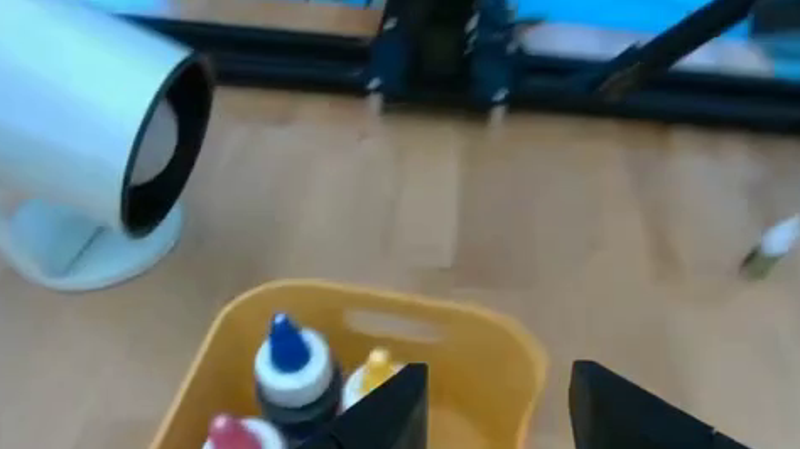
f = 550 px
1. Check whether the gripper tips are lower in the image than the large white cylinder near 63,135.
yep
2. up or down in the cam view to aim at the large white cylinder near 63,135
up
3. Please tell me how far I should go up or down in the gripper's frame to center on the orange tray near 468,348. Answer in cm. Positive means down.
6
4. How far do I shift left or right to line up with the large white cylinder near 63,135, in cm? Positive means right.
-19
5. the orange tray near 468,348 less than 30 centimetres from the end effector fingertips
yep
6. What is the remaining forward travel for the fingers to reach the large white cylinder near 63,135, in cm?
16
